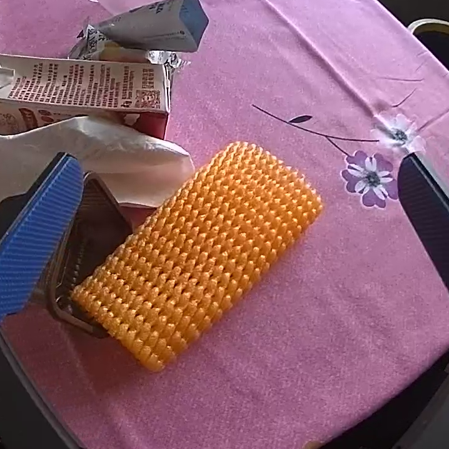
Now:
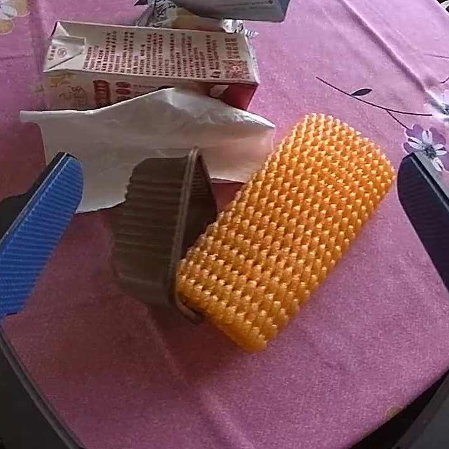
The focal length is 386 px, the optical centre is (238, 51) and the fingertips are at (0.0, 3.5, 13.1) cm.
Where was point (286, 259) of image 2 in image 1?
[185, 284]
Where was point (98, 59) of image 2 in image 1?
[23, 89]
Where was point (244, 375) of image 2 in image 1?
[150, 392]
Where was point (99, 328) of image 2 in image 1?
[18, 336]
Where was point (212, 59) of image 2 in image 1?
[126, 89]
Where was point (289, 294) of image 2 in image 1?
[186, 318]
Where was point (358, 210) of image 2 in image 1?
[272, 240]
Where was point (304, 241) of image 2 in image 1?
[207, 268]
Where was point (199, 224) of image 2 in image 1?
[111, 245]
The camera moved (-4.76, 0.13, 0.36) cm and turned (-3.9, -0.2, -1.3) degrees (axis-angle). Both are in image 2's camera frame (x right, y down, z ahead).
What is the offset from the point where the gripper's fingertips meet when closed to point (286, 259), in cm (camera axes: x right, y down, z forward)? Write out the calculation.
In image 1: (185, 284)
Lens distortion: too large to triangulate
Depth ≈ 15.5 cm
Right of the camera ≈ 2.2 cm
Down from the camera ≈ 9.4 cm
Offset = (right, down, depth) − fingertips = (2.2, 9.4, 15.5) − (0.0, 3.5, 13.1) = (2.2, 5.9, 2.4) cm
Would the fingertips close on that exact spot? no
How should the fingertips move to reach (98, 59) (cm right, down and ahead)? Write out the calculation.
In image 1: (23, 89)
Lens distortion: too large to triangulate
Depth ≈ 18.7 cm
Right of the camera ≈ -7.1 cm
Down from the camera ≈ 0.4 cm
Offset = (right, down, depth) − fingertips = (-7.1, 0.4, 18.7) − (0.0, 3.5, 13.1) = (-7.1, -3.1, 5.6) cm
Would the fingertips close on that exact spot? no
